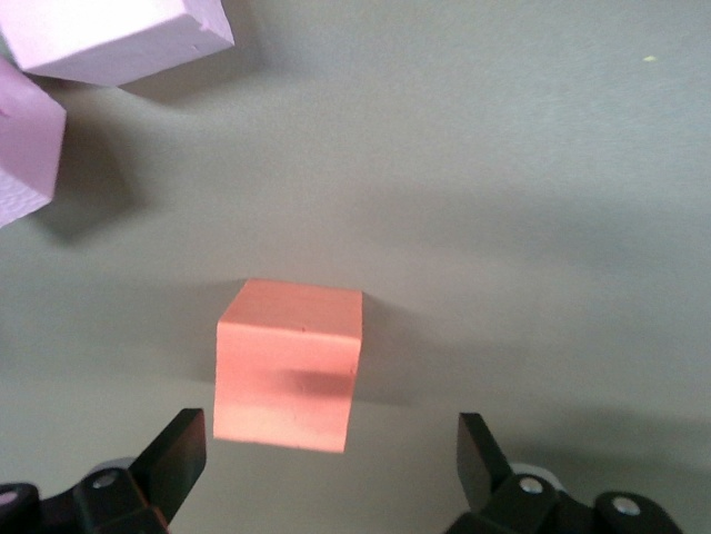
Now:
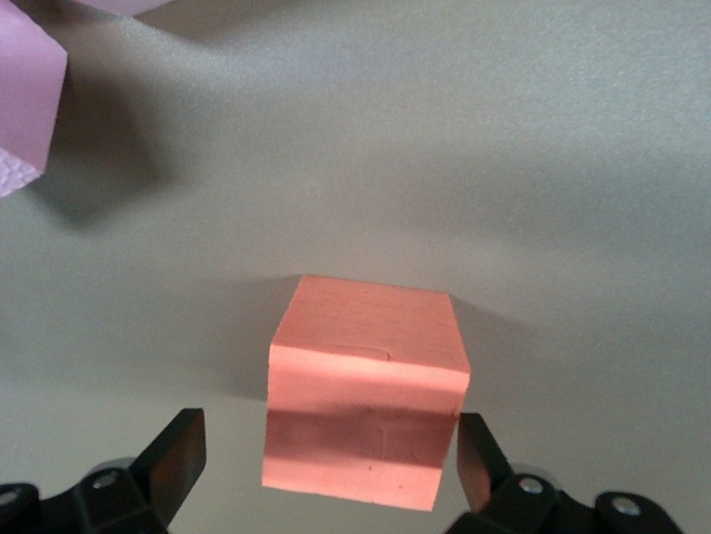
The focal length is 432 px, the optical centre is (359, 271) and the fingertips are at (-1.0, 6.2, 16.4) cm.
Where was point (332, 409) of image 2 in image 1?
[264, 370]
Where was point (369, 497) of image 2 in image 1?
[295, 443]
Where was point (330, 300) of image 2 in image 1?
[267, 295]
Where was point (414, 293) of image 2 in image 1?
[334, 290]
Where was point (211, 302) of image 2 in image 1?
[176, 301]
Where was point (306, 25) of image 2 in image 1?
[246, 93]
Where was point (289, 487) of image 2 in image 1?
[234, 438]
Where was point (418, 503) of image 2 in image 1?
[333, 446]
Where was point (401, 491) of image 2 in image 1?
[319, 436]
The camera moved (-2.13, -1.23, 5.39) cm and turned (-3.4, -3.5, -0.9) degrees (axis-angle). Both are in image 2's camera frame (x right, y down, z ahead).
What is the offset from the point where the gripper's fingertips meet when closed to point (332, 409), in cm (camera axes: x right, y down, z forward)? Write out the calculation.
Match in image 1: (264, 370)
Lens distortion: small
Without the rotation = (264, 370) rotated by (3.4, 3.5, 0.9) degrees = (291, 341)
Parallax in y = 341 − 409 = -68 px
Pixels from centre = 341 − 271 = 70 px
Depth = (focal length × move down − pixels from centre × move ahead) / parallax = (432 × (-1.23) − 70 × 5.39) / (-68) = (-531.36 − 377.3) / (-68) = -908.66 / (-68) = 13.4 cm
Right of the camera = (x − centre x) × depth / focal length = (332 − 359) × 13.4 / 432 = -0.8 cm
Down from the camera = (y − centre y) × depth / focal length = (409 − 271) × 13.4 / 432 = 4.3 cm
Offset = (right, down, depth) − fingertips = (-0.8, 4.3, 13.4) − (-1.0, 6.2, 16.4) = (0.2, -1.9, -3.0) cm
Would closing now pinch that exact spot? no
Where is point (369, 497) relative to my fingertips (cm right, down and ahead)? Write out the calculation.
Match in image 1: (295, 443)
Lens distortion: small
Without the rotation = (295, 443) rotated by (3.4, 3.5, 0.9) degrees = (320, 412)
Parallax in y = 412 − 497 = -85 px
Pixels from centre = 412 − 271 = 141 px
Depth = (focal length × move down − pixels from centre × move ahead) / parallax = (432 × (-1.23) − 141 × 5.39) / (-85) = (-531.36 − 759.99) / (-85) = -1291.35 / (-85) = 15.2 cm
Right of the camera = (x − centre x) × depth / focal length = (369 − 359) × 15.2 / 432 = 0.4 cm
Down from the camera = (y − centre y) × depth / focal length = (497 − 271) × 15.2 / 432 = 8.0 cm
Offset = (right, down, depth) − fingertips = (0.4, 8.0, 15.2) − (-1.0, 6.2, 16.4) = (1.4, 1.8, -1.2) cm
Would closing now pinch that exact spot? maybe
